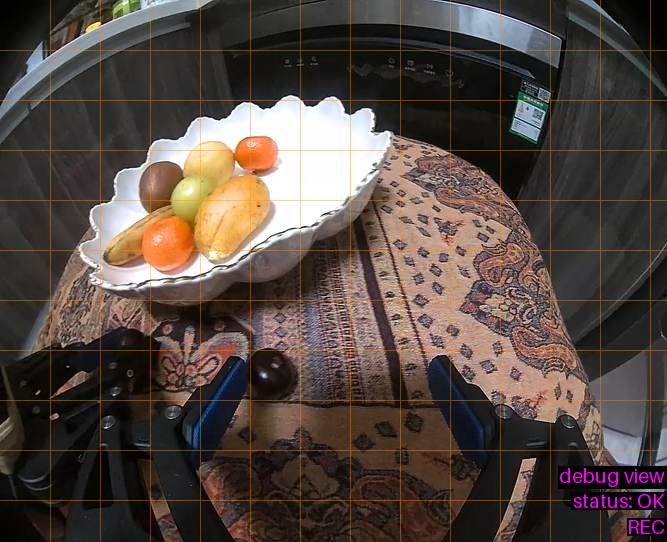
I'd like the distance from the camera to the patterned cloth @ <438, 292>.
164 mm

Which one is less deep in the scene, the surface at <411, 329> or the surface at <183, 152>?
The surface at <411, 329>

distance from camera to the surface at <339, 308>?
164 mm

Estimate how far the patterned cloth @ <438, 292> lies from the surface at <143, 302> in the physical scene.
234 mm

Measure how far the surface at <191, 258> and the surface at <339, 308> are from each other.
131 mm

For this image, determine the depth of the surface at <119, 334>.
133 mm

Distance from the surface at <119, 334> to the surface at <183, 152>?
232 mm

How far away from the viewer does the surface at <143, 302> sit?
174 mm

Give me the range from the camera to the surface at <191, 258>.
190 mm

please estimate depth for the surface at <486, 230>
195 mm

